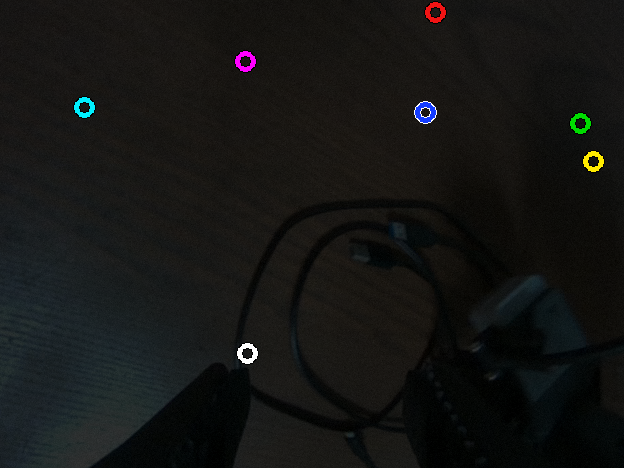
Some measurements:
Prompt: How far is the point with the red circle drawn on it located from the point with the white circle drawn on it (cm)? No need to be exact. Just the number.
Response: 27

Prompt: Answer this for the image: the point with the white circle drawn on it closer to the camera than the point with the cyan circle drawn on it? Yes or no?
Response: No

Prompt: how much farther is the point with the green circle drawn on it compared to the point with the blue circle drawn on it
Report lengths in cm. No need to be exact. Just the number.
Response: 6

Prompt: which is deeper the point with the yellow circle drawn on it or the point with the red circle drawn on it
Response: point with the yellow circle drawn on it

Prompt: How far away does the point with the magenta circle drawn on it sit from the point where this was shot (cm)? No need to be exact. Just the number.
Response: 26

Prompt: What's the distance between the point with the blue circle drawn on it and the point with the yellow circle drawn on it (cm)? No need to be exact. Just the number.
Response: 19

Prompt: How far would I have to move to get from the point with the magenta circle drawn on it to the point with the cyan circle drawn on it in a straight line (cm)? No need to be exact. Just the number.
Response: 9

